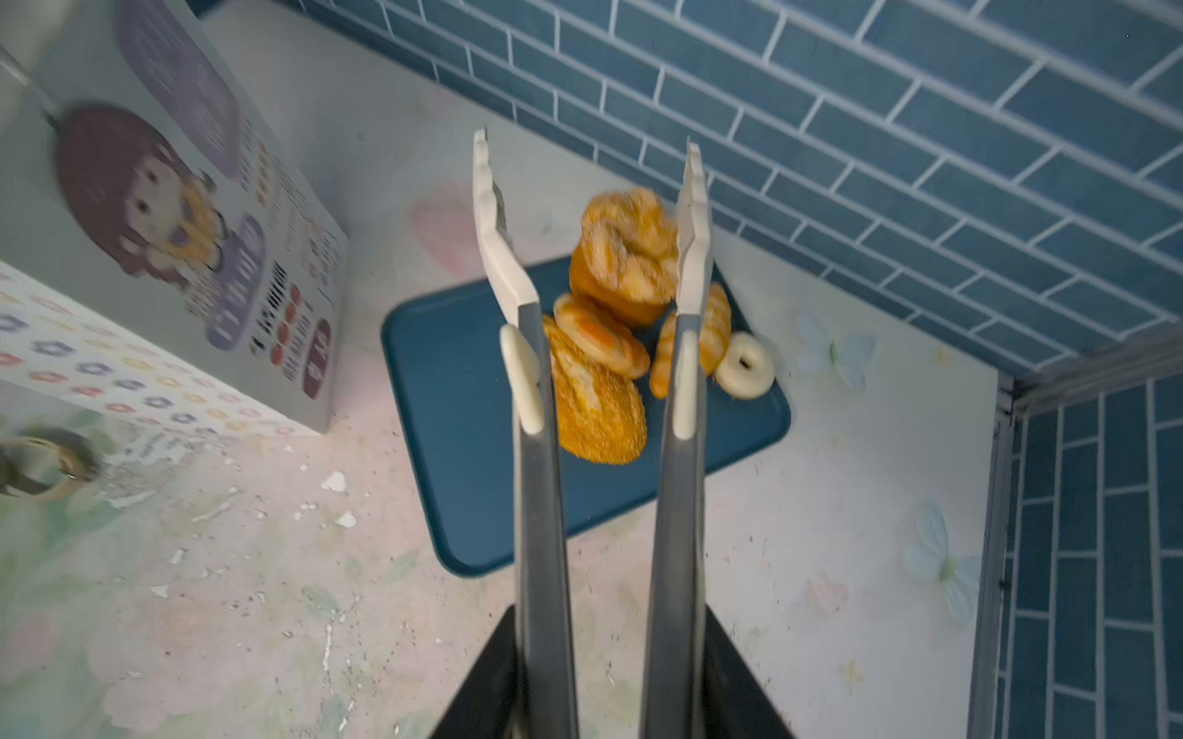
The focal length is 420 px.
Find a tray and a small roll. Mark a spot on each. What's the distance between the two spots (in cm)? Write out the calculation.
Tray: pixel (441, 347), depth ~ 43.3 cm
Small roll: pixel (745, 375), depth ~ 43.6 cm
Offset across the image ~ 31.8 cm
Depth offset = 43.6 - 43.3 = 0.3 cm
Total distance = sqrt(offset across the image**2 + depth offset**2) = sqrt(31.8**2 + 0.3**2) = 31.8 cm
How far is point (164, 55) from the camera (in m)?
0.239
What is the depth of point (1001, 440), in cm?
51.3
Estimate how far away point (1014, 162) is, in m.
0.370
